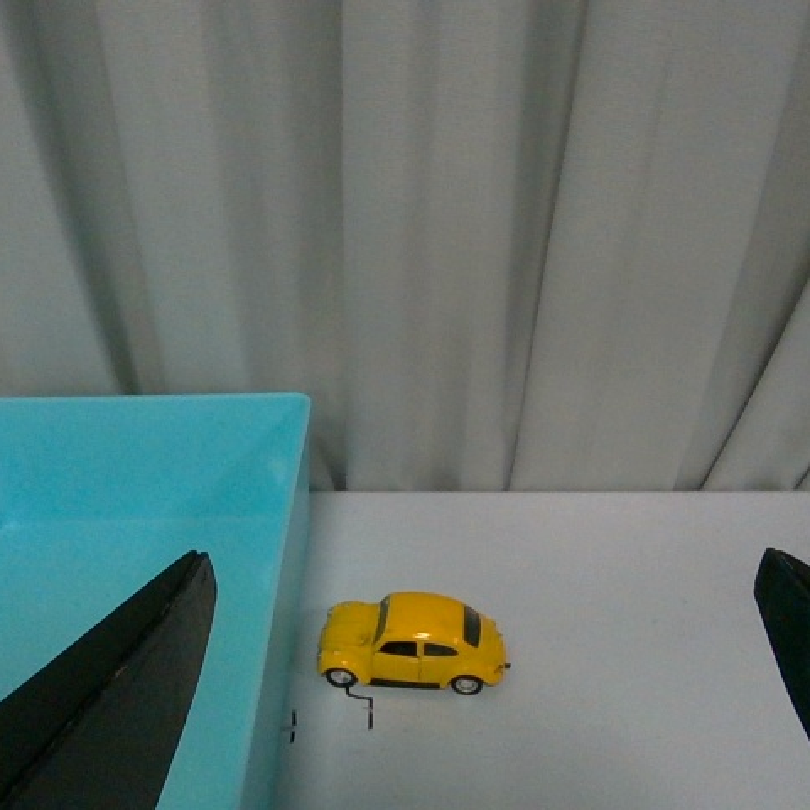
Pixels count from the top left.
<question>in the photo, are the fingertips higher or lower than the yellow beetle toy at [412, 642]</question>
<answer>The fingertips are higher in the photo.</answer>
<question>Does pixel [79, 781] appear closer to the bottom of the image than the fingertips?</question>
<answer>Yes.</answer>
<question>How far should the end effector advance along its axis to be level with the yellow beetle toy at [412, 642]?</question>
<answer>Estimated 0.174 m.</answer>
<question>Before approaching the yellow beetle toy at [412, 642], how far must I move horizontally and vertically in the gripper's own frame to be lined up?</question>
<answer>Go 0.010 m left and 0.216 m down.</answer>
